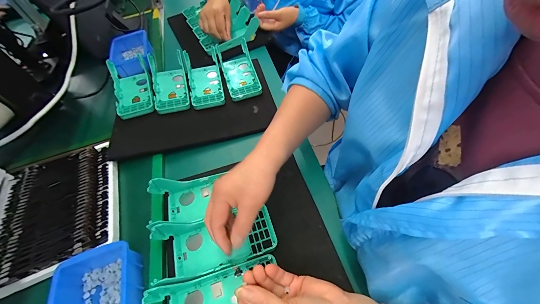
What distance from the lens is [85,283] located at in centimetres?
34.4

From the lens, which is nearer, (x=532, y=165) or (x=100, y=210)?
(x=532, y=165)

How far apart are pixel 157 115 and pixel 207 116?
4.19 inches

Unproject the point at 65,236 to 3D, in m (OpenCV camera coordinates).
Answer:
(-0.317, 0.131, 0.368)

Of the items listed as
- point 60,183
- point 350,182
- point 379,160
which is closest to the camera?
point 379,160

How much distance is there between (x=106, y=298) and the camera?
33.1 centimetres

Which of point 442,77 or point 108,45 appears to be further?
point 108,45

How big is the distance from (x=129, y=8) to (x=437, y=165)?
1008 mm

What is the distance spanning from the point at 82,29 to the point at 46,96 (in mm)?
202

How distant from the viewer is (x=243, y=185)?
0.277m

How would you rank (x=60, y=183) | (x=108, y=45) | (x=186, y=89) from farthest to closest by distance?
(x=108, y=45) → (x=186, y=89) → (x=60, y=183)

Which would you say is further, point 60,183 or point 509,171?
point 60,183

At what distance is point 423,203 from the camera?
170 mm

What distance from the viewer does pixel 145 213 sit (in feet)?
1.373

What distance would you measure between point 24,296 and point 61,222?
11.0 centimetres

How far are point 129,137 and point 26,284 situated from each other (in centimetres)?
27.5

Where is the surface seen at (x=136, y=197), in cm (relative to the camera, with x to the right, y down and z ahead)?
(-24.6, 8.4, 43.6)

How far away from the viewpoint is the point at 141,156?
0.469 m

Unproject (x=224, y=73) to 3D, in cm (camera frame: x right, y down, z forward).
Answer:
(-11.3, -19.4, 58.7)

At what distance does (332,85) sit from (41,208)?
1.728 ft

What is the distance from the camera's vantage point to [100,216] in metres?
0.396

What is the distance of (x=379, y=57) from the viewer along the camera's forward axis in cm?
24.4

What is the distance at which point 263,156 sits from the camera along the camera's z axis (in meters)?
0.291
